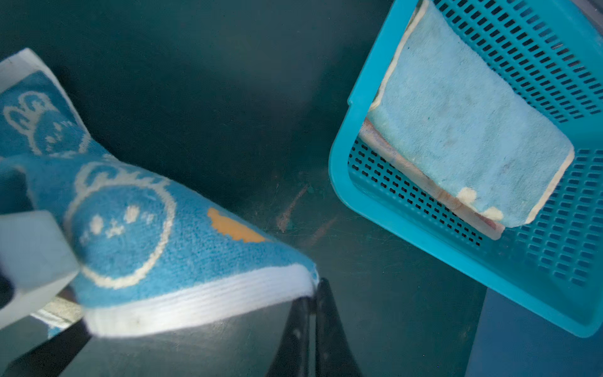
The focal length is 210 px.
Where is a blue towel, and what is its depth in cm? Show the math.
Position in the image: (453, 118)
Endpoints: (419, 169), (506, 82)
Span in pixels = √((506 − 419)² + (169 − 82)²) = 123 px
Actual span ≈ 14.6 cm
Depth = focal length × actual span / span in pixels = 210 × 14.6 / 123 = 24.9 cm
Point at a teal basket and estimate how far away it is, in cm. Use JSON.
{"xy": [537, 41], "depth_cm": 22.7}
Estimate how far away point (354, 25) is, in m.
0.256
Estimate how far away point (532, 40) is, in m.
0.229
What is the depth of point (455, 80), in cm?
23.9
